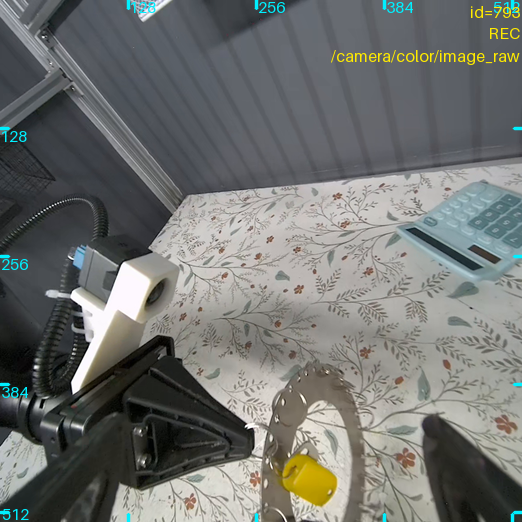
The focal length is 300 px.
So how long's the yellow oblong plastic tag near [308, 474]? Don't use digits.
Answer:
four centimetres
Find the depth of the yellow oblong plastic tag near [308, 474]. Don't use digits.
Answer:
eighteen centimetres
